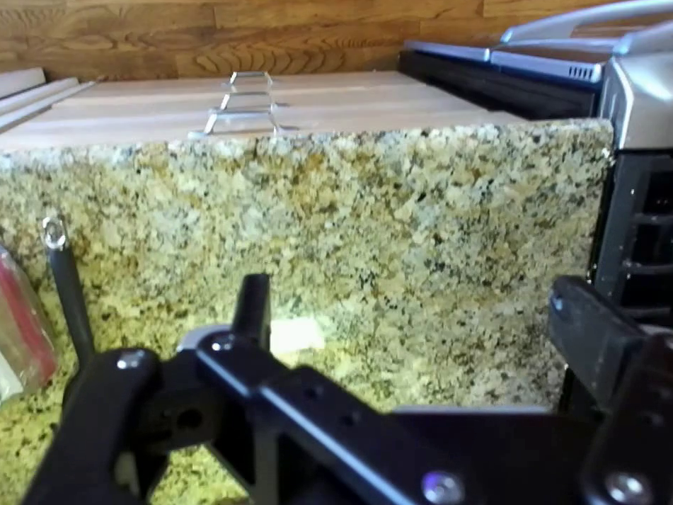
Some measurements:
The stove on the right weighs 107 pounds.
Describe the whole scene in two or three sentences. A black gripper reaches in over a speckled stone kitchen counter, with a dark-handled utensil and a clear and red item at the left. Drawers with metal pulls sit below the counter's edge, and a stove is on the right. A wooden floor shows at the top of the photo.
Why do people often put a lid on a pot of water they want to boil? A lid keeps heat in, so the water boils faster.
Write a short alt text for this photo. Robot gripper above a kitchen counter
Based on this photo, what's the distance between the surface at (x=591, y=413) and the spot seen at (x=70, y=302)? Answer in inches. Roughly is fine. Reply in plain English. Roughly 25 inches in a straight line.
Is the surface at (x=471, y=188) further back in the scene than the surface at (x=591, y=413)? Reply YES or NO. NO.
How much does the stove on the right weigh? The stove weighs 107 pounds.
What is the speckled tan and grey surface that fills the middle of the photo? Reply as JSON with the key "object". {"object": "countertop"}
Verify: the surface at (x=238, y=170) has smaller depth from the camera than the surface at (x=210, y=54). Reply YES or NO. YES.
